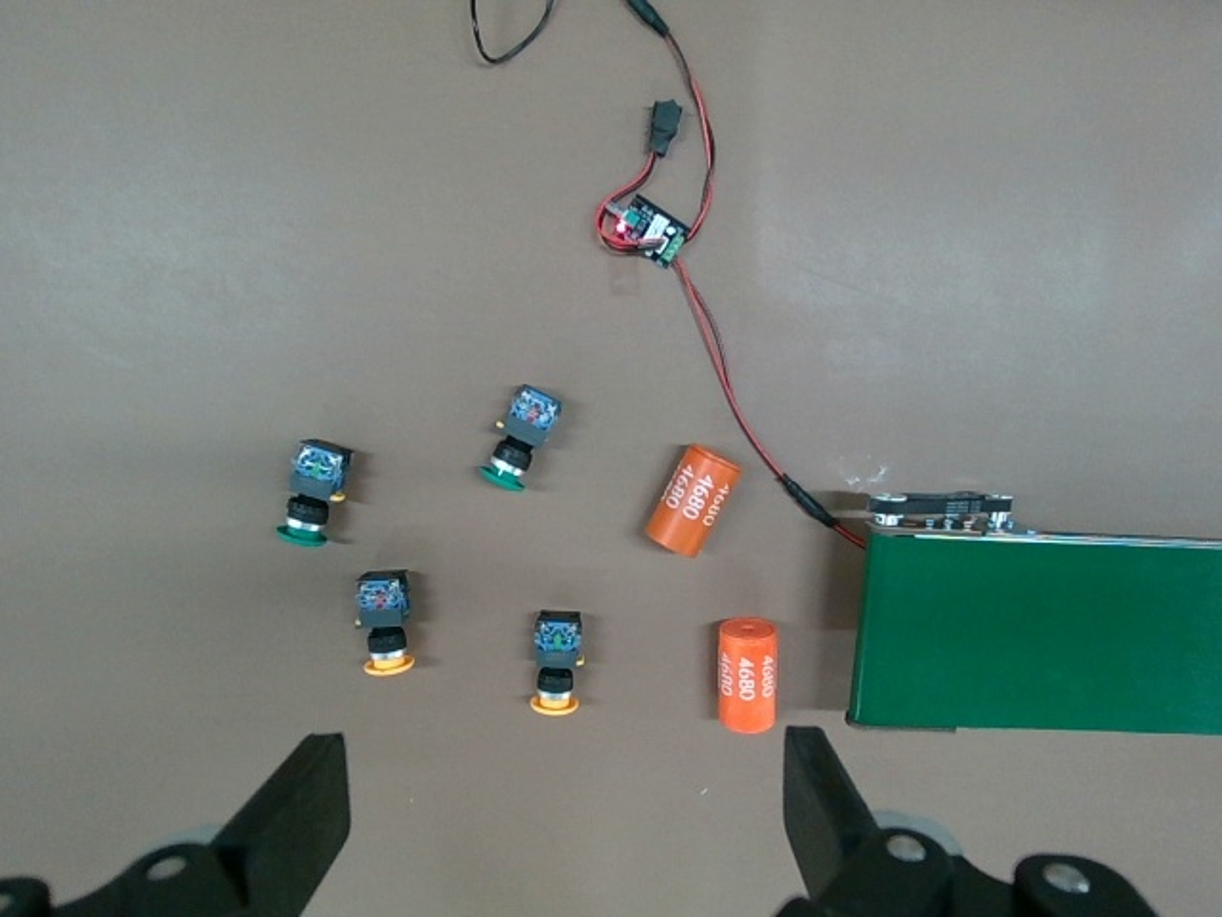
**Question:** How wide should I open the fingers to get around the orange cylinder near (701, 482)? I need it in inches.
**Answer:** Just about 1.7 inches.

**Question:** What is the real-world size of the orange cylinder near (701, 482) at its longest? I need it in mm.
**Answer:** Roughly 78 millimetres.

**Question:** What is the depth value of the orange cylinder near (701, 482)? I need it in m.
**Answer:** The orange cylinder near (701, 482) sits about 0.554 metres away.

